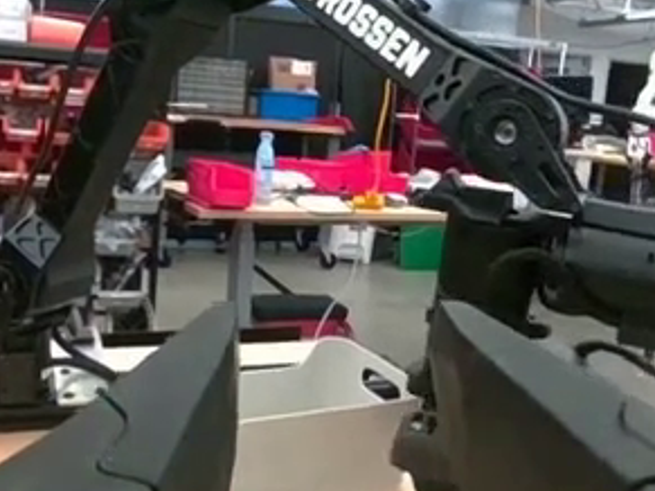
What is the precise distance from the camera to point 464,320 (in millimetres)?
98

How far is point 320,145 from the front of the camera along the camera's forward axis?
4.269 metres

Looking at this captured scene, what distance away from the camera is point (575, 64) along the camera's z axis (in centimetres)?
564.2

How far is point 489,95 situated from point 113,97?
0.264 meters

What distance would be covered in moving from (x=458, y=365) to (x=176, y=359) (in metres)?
0.036

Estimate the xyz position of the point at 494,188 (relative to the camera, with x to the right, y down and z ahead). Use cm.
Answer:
(9.7, -3.4, 44.1)

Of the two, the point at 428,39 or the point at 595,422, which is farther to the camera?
the point at 428,39

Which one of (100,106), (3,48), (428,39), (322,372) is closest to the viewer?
(428,39)

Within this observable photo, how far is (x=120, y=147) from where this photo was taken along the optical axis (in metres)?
0.532

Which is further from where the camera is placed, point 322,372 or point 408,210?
point 408,210

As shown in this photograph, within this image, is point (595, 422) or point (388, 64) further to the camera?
point (388, 64)

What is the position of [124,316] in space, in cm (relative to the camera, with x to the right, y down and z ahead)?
(-64.1, 22.3, 225.2)

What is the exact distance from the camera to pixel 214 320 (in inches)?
3.82

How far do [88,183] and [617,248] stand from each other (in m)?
0.364

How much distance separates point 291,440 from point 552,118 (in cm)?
26.2

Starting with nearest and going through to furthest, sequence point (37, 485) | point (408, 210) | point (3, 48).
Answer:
point (37, 485), point (3, 48), point (408, 210)

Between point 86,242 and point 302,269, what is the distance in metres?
4.018

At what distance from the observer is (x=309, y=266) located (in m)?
4.600

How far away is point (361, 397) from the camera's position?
618 mm

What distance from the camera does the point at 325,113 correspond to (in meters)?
4.483

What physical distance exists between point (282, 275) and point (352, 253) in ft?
2.169

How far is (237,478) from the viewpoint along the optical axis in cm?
48.1

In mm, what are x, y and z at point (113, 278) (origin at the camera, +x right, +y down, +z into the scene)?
(-658, 100, 2184)
